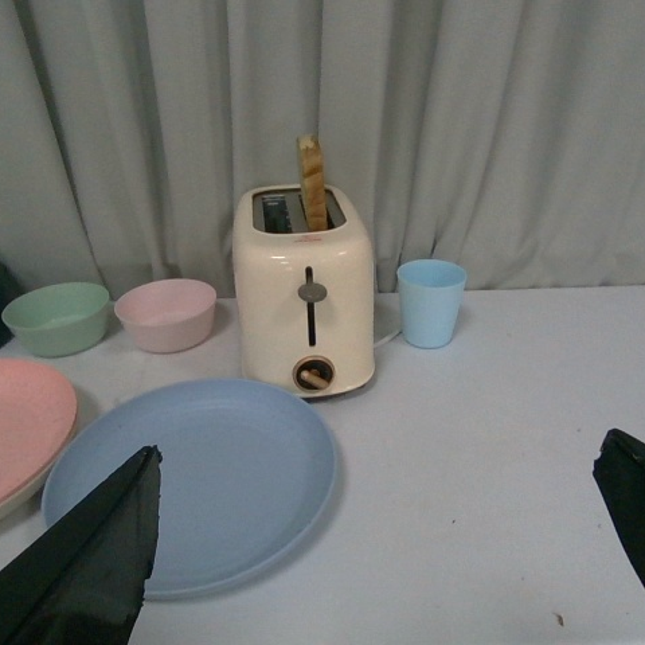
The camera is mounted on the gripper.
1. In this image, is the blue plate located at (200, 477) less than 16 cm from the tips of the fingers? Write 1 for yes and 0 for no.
0
